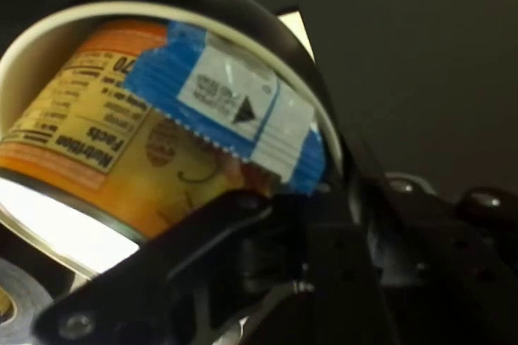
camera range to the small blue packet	130 mm.
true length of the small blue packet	54 mm.
